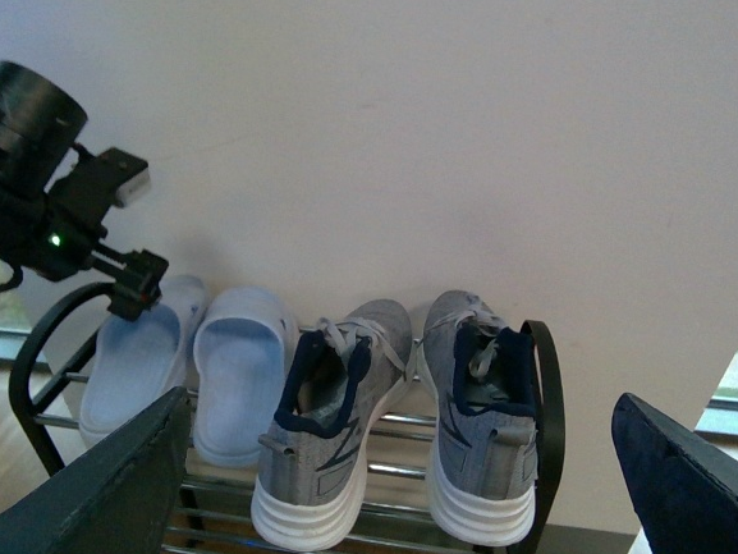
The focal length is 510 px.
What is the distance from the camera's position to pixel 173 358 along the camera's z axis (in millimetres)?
519

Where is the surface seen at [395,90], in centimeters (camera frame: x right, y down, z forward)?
(2.5, -17.4, 48.0)

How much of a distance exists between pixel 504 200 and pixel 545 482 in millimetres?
275

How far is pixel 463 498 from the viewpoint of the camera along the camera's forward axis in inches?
14.25

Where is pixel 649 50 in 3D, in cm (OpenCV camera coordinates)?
(24.0, -19.4, 44.2)

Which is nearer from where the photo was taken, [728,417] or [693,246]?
[693,246]

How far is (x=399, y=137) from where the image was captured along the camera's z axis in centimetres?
50.1

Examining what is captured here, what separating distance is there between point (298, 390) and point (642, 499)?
0.991ft

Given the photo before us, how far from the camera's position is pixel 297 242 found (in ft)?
1.857

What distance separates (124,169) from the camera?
0.390 meters

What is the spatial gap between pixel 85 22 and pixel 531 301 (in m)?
0.531

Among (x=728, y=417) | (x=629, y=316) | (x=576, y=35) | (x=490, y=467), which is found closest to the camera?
(x=490, y=467)

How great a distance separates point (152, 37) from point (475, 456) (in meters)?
0.465

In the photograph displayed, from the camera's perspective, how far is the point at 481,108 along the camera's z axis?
480mm

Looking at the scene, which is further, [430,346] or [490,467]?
[430,346]

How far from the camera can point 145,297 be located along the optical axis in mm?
414

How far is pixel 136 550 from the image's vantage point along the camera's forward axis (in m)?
0.079

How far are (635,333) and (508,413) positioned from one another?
1.033 ft

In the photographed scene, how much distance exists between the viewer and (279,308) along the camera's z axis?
57.3 cm

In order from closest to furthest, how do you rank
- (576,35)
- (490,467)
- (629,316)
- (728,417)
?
(490,467) < (576,35) < (629,316) < (728,417)

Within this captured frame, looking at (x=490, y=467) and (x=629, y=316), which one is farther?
(x=629, y=316)

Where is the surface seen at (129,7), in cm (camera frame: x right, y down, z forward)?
(-22.0, -24.8, 46.8)

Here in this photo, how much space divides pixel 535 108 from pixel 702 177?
175 mm
